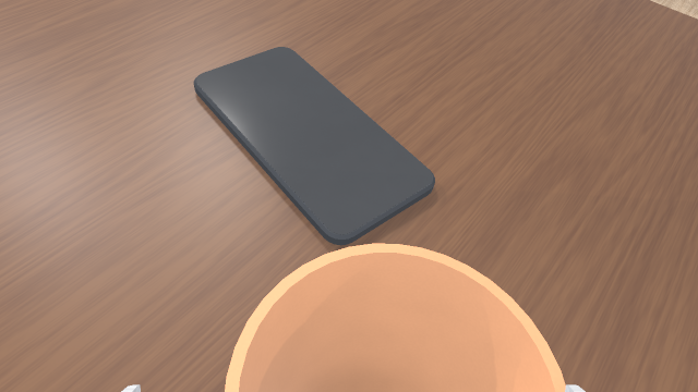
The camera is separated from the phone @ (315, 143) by 27.1 centimetres.
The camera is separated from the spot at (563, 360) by 21.1 centimetres.
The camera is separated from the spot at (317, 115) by 28.6 centimetres.
